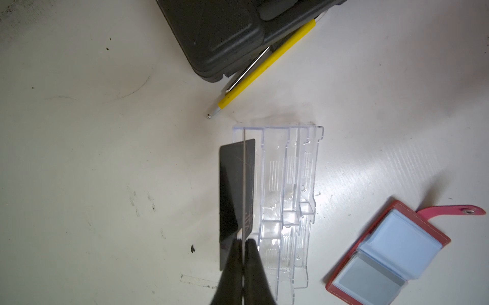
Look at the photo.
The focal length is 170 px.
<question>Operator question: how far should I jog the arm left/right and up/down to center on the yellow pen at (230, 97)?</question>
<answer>Left by 17 mm and up by 50 mm.</answer>
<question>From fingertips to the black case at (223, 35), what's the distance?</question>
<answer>151 mm.</answer>
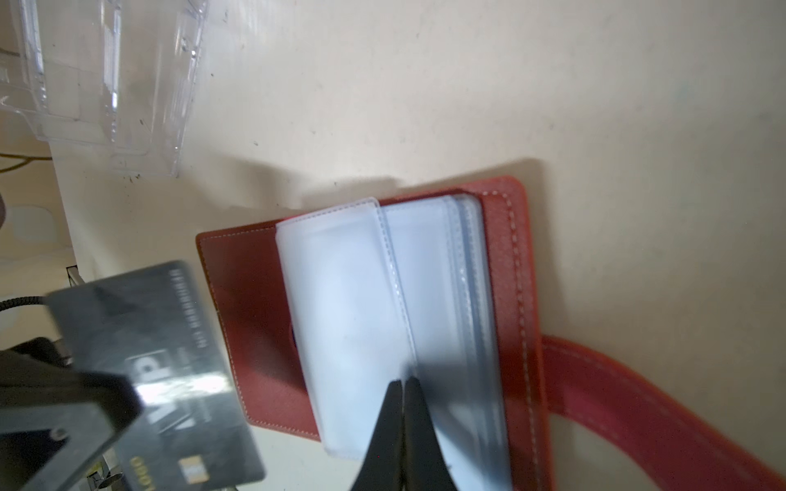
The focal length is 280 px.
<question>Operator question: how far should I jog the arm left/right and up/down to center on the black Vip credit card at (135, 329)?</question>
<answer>Left by 102 mm and up by 13 mm.</answer>
